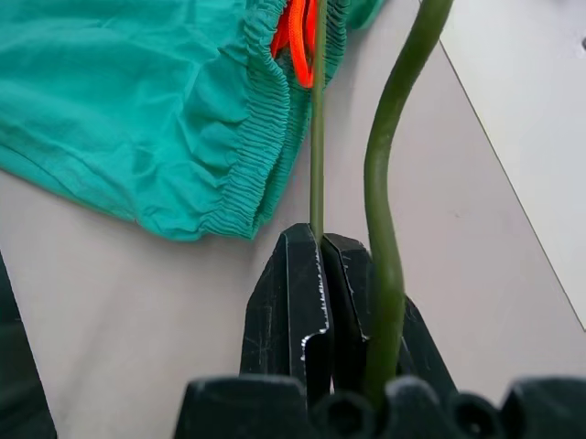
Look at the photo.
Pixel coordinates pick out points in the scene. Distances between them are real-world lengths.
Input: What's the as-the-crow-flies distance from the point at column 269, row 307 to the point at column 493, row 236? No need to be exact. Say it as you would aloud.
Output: Twenty-eight centimetres
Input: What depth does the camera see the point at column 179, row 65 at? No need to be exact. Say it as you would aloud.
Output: Eighteen centimetres
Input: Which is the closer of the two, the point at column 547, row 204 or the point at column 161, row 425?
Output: The point at column 161, row 425
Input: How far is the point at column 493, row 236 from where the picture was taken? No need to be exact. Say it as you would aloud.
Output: Twenty-nine centimetres
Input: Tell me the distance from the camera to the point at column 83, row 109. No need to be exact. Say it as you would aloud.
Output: Eighteen centimetres
